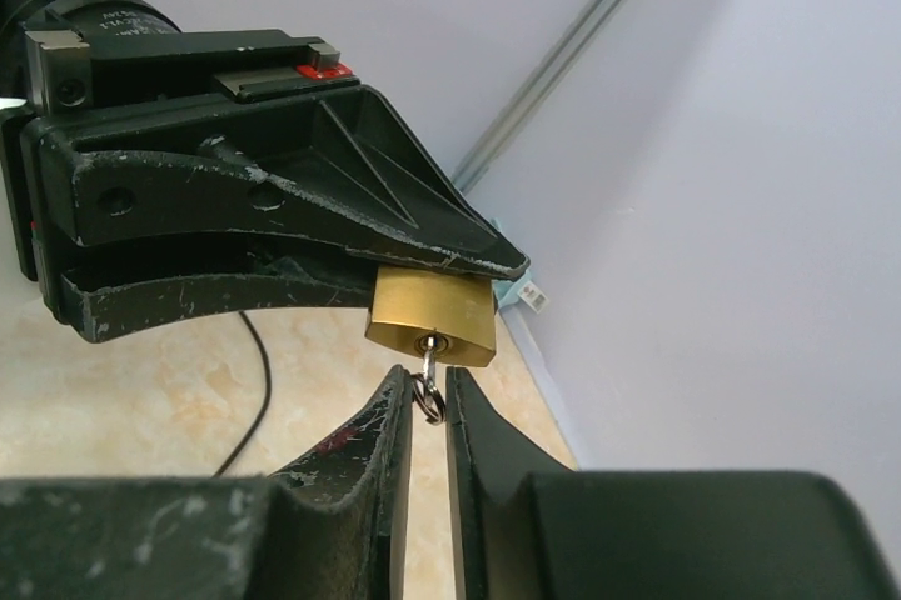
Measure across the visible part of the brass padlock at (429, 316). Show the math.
Real span ~ 3.6 cm
Opposite edges: (371, 309), (494, 324)
Apparent span = sqrt((494 - 371)**2 + (324 - 309)**2) = 124 px
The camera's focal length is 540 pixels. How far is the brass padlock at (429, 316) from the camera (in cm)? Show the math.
Depth = focal length * real span / apparent span = 540 * 3.6 / 124 = 15.7 cm
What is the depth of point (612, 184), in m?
0.784
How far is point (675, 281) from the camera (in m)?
0.709
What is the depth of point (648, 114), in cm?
74.7
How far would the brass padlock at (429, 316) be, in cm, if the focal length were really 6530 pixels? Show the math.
Depth = focal length * real span / apparent span = 6530 * 3.6 / 124 = 189.6 cm
